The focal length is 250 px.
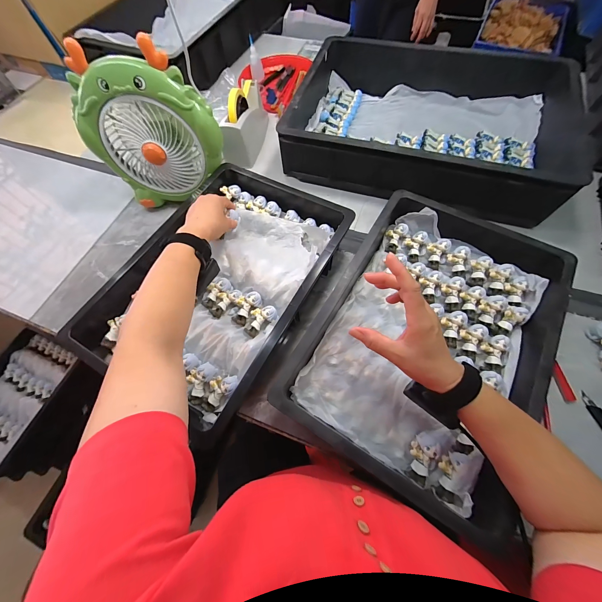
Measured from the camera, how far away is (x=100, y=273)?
1.847ft

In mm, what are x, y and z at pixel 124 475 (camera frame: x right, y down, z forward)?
(-129, 127, 186)

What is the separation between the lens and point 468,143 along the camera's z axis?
60.0 cm

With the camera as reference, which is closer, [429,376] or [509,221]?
[429,376]

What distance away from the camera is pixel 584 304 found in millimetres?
436

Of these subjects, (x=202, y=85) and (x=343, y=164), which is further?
(x=202, y=85)

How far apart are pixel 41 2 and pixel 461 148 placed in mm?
1207

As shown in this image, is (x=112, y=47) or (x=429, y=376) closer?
(x=429, y=376)

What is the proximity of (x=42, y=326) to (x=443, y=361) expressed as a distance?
2.405 feet

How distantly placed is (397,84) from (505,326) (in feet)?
2.252

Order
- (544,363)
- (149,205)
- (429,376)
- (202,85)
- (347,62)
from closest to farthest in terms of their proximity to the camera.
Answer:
(429,376) → (544,363) → (149,205) → (347,62) → (202,85)

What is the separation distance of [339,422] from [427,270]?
1.022 ft

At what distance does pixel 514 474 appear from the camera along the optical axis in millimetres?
256

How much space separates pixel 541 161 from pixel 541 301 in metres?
0.362

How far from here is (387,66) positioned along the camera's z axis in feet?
2.204

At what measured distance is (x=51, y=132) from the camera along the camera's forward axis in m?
0.839

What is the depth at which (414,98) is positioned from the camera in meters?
0.691

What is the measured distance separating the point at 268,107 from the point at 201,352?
717mm

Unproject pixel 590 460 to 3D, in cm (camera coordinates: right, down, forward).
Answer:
(40.2, 22.2, 35.4)

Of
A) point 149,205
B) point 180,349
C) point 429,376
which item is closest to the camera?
point 429,376

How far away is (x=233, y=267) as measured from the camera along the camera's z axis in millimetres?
478

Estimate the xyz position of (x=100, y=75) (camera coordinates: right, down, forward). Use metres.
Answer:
(-0.315, -0.353, 0.400)

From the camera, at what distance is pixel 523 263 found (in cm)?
44.7
